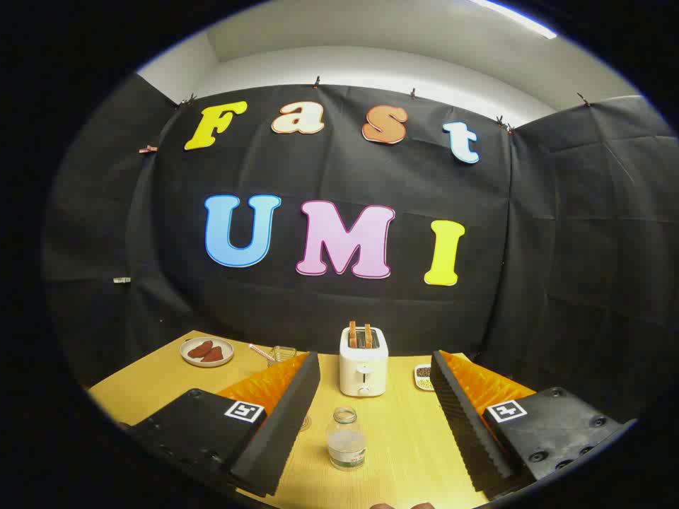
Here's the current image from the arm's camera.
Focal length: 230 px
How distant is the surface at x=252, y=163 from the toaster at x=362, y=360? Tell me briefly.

It comes to 0.864 m.

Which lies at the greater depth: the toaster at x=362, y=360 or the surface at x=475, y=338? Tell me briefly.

Farther: the surface at x=475, y=338

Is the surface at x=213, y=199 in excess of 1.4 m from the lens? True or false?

False

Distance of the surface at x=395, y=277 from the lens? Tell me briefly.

0.823 m, roughly.

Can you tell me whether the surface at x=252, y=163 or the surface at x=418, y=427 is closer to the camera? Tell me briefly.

Closer: the surface at x=418, y=427

